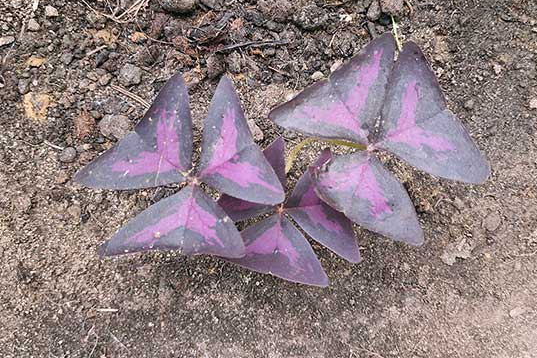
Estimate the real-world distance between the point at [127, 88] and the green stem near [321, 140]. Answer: 3.5 inches
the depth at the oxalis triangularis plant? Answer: 12.3 inches
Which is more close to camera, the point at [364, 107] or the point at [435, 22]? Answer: the point at [364, 107]
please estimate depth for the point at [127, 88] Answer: 15.1 inches
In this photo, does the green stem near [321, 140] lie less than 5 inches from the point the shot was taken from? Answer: no
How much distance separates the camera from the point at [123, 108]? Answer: 15.0 inches
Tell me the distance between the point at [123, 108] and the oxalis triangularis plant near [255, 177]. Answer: 3.6 inches
